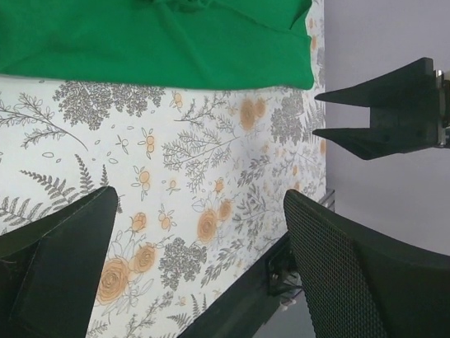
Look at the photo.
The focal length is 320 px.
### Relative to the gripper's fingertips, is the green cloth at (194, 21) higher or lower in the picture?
Higher.

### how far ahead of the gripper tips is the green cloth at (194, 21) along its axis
About 25.8 centimetres.

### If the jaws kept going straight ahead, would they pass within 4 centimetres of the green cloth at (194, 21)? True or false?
False.

